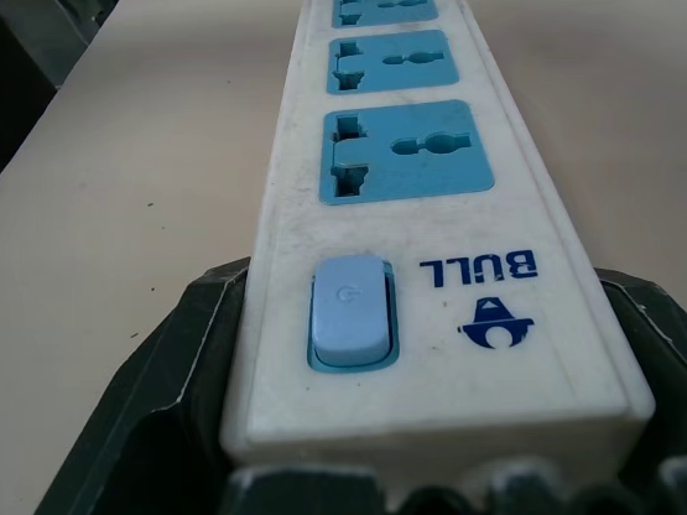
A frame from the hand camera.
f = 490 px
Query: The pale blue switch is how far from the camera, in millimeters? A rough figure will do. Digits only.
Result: 68
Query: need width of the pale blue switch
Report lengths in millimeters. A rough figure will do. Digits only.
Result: 10
